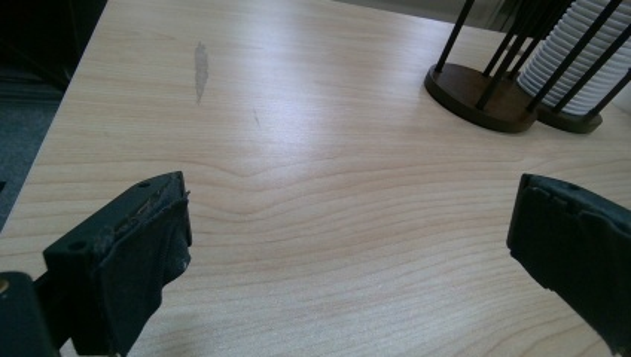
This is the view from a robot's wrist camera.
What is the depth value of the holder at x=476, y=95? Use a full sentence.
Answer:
Looking through the camera, the holder at x=476, y=95 is about 29.5 centimeters away.
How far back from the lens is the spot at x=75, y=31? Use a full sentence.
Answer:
From the viewpoint of this photo, the spot at x=75, y=31 is 103.0 centimeters away.
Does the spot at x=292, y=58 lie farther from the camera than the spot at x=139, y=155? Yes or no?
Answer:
Yes
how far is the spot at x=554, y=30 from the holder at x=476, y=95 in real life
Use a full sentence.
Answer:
A straight line from the holder at x=476, y=95 to the spot at x=554, y=30 would be 11.0 centimeters long.
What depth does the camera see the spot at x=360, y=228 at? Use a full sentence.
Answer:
The depth of the spot at x=360, y=228 is 16.2 centimeters.
